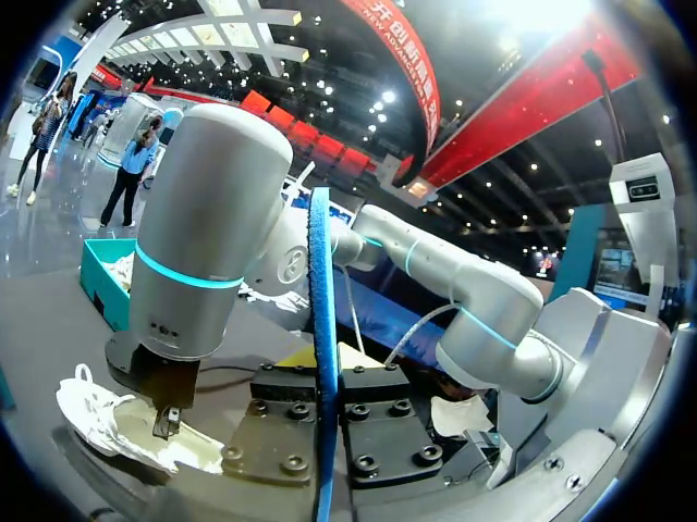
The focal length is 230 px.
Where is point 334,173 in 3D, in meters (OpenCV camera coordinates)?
(-0.170, -2.608, 6.606)

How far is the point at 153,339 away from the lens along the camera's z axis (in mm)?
122

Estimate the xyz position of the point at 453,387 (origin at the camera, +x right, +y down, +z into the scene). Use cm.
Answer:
(174.4, 197.1, 285.2)

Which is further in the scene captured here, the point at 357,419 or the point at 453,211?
the point at 453,211

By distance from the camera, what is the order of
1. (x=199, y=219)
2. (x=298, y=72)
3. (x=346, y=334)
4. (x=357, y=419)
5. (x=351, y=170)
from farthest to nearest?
(x=351, y=170) > (x=298, y=72) > (x=346, y=334) > (x=199, y=219) > (x=357, y=419)

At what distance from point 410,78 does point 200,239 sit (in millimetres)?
4400

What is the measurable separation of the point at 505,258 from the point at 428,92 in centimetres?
617.7

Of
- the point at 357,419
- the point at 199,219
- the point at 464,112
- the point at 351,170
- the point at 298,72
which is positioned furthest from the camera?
the point at 351,170

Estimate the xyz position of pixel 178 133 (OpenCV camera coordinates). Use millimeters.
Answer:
(-104, -81, 103)

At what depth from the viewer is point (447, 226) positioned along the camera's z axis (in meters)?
7.31

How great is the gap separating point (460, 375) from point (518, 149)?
5645 mm

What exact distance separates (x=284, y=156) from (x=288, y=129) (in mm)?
7279

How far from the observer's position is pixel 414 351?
2470 mm

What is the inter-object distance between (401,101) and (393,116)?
675mm

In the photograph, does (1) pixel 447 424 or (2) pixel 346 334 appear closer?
(1) pixel 447 424

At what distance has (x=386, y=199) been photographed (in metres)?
6.94

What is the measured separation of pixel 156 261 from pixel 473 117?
507.5 centimetres

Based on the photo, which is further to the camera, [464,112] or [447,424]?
[464,112]

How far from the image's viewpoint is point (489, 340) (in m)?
0.25

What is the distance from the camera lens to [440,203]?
716.9 cm

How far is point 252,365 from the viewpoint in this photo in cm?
62.0

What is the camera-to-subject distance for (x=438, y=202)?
7.15m

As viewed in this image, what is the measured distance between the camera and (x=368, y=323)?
7.558 feet
